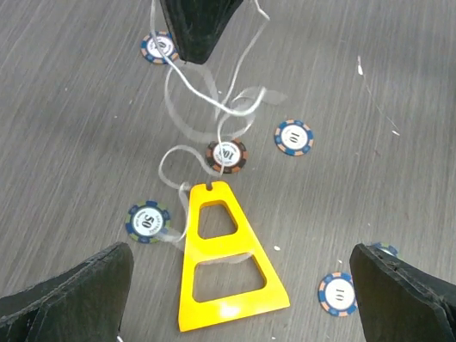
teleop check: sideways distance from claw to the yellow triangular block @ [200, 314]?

left: 1.7 in

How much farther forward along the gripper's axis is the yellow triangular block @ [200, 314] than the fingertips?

approximately 2.0 in

